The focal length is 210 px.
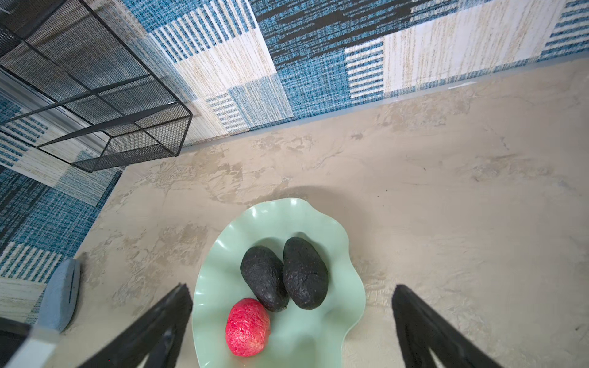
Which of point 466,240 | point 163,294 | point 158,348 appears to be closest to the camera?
point 158,348

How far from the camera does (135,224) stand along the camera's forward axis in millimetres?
517

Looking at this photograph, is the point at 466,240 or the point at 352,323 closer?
the point at 352,323

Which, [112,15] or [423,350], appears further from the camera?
[112,15]

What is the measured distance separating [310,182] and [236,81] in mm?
278

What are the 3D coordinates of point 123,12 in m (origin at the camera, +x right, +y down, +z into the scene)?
(-0.308, -0.292, 0.380)

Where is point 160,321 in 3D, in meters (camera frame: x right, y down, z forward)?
(-0.047, 0.047, 0.074)

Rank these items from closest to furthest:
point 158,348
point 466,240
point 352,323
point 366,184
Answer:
point 158,348 < point 352,323 < point 466,240 < point 366,184

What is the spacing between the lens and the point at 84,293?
45.8 centimetres

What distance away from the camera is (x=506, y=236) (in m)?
0.254

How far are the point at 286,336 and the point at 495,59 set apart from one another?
0.569 metres

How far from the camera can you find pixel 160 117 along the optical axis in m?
0.551

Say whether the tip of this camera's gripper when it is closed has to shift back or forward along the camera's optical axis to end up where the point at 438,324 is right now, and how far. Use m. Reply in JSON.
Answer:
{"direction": "back", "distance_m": 0.025}

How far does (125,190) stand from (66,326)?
31.8 centimetres

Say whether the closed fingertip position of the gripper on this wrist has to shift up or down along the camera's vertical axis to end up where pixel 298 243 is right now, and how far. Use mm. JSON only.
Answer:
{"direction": "down", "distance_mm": 32}

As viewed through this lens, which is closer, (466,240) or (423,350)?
(423,350)

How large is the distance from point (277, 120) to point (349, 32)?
241 millimetres

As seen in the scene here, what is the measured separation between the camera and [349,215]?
0.335 meters

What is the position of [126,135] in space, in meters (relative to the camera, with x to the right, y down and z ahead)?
(-0.479, -0.126, 0.603)

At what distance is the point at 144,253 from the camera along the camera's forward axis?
1.500 feet

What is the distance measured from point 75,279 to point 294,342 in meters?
0.534

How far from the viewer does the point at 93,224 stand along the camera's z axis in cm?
58.6

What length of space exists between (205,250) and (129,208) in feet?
1.057

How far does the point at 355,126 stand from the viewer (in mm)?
426

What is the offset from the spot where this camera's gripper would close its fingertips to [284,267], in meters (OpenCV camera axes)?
(-0.009, 0.059, 0.185)

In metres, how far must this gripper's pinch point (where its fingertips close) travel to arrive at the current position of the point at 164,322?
0.049

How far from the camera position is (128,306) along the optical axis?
1.312 feet
